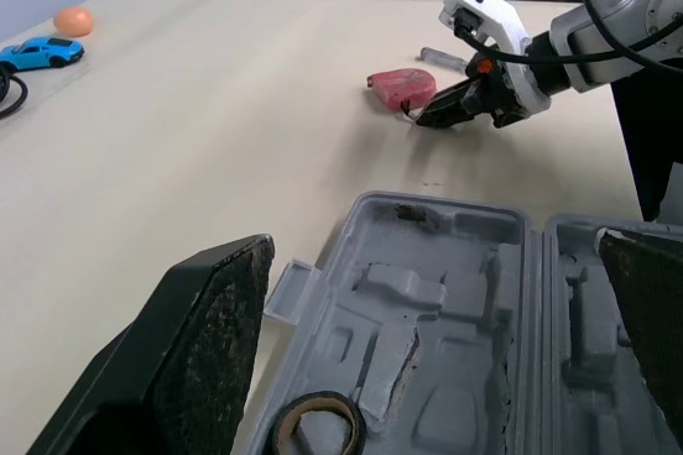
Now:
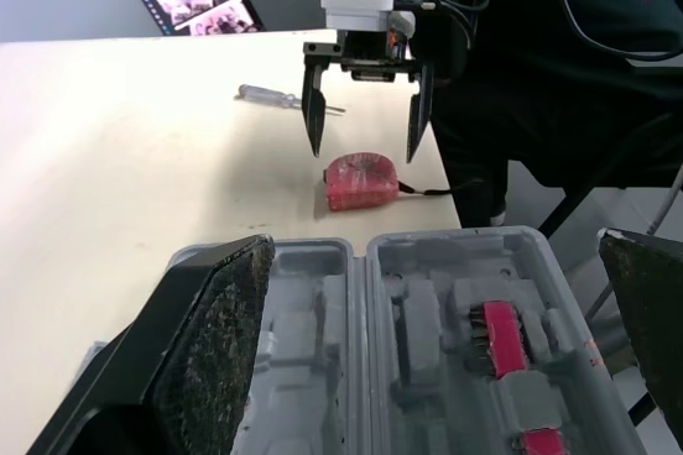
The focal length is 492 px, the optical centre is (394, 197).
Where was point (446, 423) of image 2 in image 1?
[617, 414]
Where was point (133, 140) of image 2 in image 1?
[321, 87]
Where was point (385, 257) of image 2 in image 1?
[562, 237]
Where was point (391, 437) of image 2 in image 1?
[558, 412]
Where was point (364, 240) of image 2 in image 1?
[543, 215]
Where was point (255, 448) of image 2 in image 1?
[422, 387]
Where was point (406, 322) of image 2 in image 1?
[582, 304]
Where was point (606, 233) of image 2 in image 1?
on the gripper
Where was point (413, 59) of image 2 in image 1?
moved
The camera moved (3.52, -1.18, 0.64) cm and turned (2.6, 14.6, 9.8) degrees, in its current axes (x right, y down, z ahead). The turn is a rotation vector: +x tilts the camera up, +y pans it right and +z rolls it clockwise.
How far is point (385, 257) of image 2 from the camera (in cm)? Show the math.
Same point in image 1: (562, 237)
Lens distortion: small
Corrected for the turn = (562, 237) rotated by (-2.6, -14.6, -9.8) degrees = (437, 239)
Disparity in x = 437 - 385 = 52 px
Pixels from centre = 437 - 394 = 43 px
Depth = (focal length * move right - pixels from centre * move ahead) / disparity = (492 * 3.52 - 43 * 0.64) / 52 = (1731.84 - 27.52) / 52 = 1704.32 / 52 = 32.8 cm
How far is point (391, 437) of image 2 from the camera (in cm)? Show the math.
Same point in image 1: (558, 412)
Lens distortion: small
Corrected for the turn = (558, 412) rotated by (-2.6, -14.6, -9.8) degrees = (463, 406)
Disparity in x = 463 - 391 = 72 px
Pixels from centre = 463 - 394 = 69 px
Depth = (focal length * move right - pixels from centre * move ahead) / disparity = (492 * 3.52 - 69 * 0.64) / 72 = (1731.84 - 44.16) / 72 = 1687.68 / 72 = 23.4 cm
